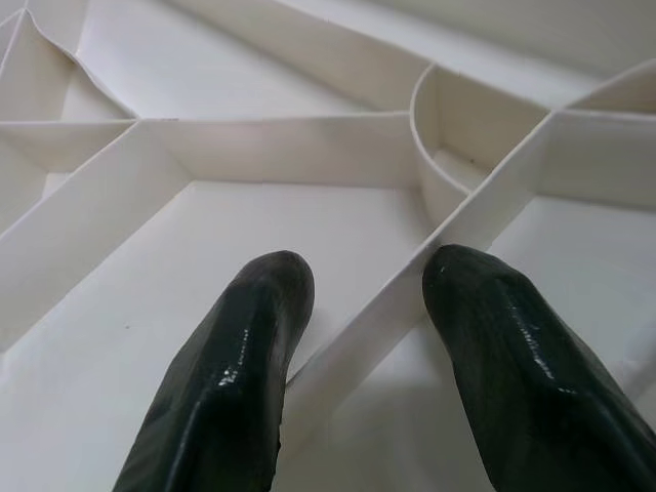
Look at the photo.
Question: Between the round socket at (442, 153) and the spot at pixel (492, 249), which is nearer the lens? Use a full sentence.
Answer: Between the spot at pixel (492, 249) and the round socket at (442, 153), the lens is nearest to the spot at pixel (492, 249).

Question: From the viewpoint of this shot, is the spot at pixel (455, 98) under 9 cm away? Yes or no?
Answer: no

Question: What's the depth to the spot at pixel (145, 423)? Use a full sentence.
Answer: In camera coordinates, the spot at pixel (145, 423) has a depth of 6.0 cm.

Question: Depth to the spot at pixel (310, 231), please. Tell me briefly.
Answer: The depth of the spot at pixel (310, 231) is 14.0 cm.

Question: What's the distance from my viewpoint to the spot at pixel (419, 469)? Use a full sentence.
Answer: In camera coordinates, the spot at pixel (419, 469) has a depth of 8.9 cm.

